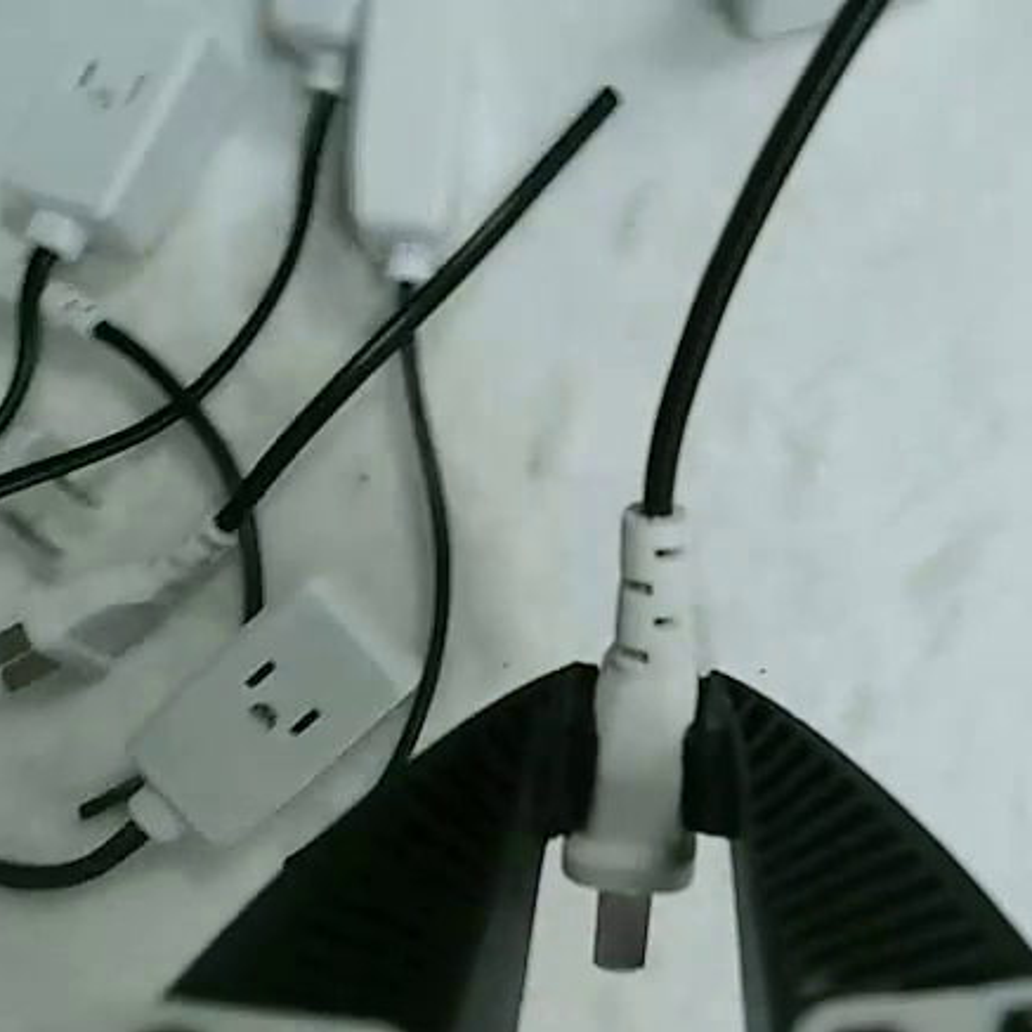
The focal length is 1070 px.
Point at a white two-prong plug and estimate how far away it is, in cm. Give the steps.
Position in the image: (634, 851)
Opposite edges: (626, 969), (638, 509)
Size in the image = sqrt((638 - 626)^2 + (969 - 509)^2) = 460 px
Actual size ≈ 6.1 cm
Depth = focal length * actual size / size in the image = 1070 * 6.1 / 460 = 14.2 cm
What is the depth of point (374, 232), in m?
0.22
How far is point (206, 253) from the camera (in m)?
0.24
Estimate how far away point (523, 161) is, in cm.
24.3
